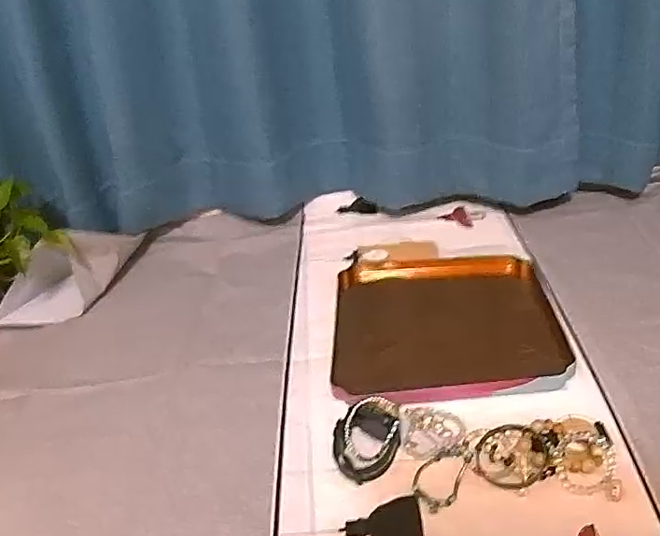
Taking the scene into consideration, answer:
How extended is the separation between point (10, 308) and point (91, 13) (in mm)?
456

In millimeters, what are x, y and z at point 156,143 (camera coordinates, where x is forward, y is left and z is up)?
(890, 279, 209)

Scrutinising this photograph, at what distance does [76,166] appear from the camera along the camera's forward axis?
2.831 ft

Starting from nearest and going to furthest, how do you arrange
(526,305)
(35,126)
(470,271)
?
(526,305) < (470,271) < (35,126)

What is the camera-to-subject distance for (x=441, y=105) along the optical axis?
82.5cm

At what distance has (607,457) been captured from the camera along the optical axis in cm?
44.8

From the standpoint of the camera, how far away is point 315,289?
0.76 m

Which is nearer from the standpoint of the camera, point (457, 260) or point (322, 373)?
point (322, 373)

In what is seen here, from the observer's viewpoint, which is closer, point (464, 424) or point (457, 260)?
point (464, 424)

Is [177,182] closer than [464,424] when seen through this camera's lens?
No

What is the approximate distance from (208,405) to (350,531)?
22.8 cm

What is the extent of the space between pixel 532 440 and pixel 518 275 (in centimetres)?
29.3

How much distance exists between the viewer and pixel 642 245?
755 mm

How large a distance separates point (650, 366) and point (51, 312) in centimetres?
81.1

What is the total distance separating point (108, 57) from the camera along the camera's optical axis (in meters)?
0.77

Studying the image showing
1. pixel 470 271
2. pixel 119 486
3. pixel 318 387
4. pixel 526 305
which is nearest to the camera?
pixel 119 486

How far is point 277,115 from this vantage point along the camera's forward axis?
86.1 cm

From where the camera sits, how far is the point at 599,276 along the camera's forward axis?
69.7 centimetres

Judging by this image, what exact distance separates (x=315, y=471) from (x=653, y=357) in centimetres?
38.3

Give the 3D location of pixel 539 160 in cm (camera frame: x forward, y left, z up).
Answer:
(81.3, -30.5, 17.1)

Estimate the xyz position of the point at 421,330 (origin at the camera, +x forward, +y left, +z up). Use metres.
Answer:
(0.649, -0.104, -0.070)

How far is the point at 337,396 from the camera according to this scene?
564mm

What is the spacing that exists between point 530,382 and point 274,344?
29.7 centimetres
